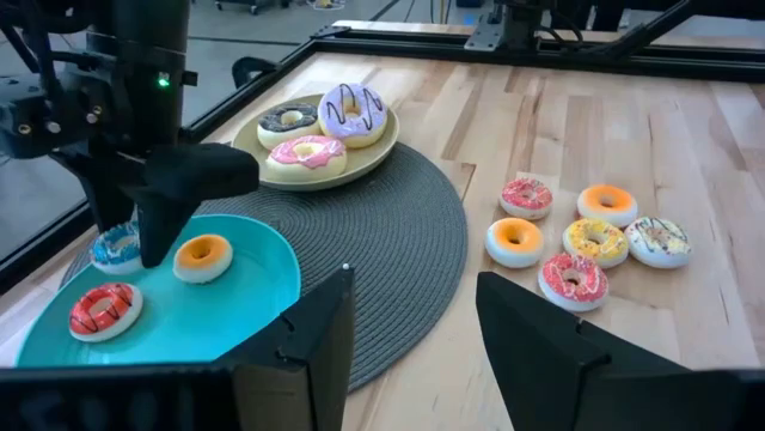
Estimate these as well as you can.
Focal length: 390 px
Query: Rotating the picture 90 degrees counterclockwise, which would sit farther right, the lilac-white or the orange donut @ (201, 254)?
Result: the orange donut
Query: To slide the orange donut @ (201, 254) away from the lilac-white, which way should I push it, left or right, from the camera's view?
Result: left
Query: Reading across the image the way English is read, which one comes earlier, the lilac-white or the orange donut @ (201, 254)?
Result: the orange donut
